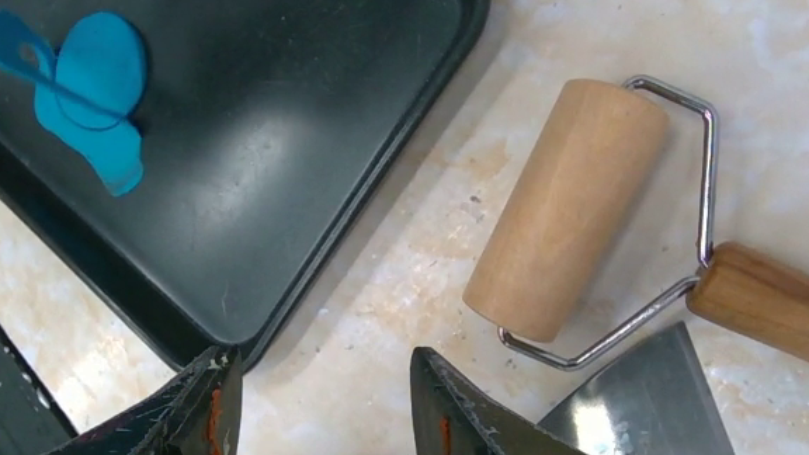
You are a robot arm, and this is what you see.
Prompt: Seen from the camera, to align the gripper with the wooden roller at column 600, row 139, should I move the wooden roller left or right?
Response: Left

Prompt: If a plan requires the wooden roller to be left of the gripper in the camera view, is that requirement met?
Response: No

